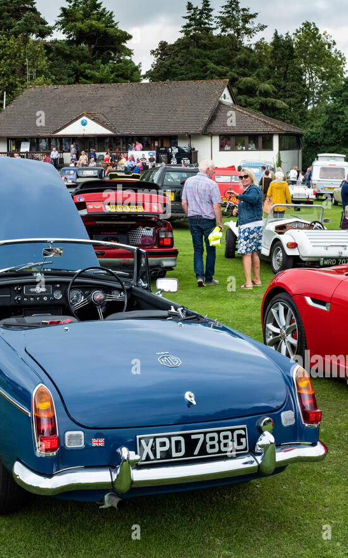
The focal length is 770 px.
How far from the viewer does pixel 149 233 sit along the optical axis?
11.4 metres

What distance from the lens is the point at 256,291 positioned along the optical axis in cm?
1123

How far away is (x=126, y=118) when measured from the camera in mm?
58114

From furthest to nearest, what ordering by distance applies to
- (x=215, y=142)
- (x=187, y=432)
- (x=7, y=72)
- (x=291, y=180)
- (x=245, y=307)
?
(x=7, y=72)
(x=215, y=142)
(x=291, y=180)
(x=245, y=307)
(x=187, y=432)

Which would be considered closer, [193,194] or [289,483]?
[289,483]

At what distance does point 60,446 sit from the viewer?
343cm

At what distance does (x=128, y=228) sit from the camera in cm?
1135

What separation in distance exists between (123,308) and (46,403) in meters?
2.06

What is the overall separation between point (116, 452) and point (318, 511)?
1400 millimetres

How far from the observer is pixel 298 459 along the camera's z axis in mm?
3864

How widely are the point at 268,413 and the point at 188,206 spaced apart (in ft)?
24.7

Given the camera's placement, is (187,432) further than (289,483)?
No

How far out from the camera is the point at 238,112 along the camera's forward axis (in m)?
58.1

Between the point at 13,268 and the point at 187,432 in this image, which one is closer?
the point at 187,432

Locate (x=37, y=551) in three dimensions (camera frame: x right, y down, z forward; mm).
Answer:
(-647, 1282, 3669)

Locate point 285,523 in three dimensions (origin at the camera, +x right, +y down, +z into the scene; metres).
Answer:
(0.58, 1.27, 4.11)

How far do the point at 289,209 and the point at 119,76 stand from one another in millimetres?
67818

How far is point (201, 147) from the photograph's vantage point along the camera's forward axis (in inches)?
2246

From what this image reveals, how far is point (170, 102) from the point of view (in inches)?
2318

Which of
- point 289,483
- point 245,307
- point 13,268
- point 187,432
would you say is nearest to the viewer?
point 187,432

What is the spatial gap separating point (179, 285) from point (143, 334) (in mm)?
7456

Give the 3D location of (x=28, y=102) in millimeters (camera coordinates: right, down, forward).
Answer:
(-12040, -14619, 62076)

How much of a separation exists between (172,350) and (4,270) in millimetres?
1996
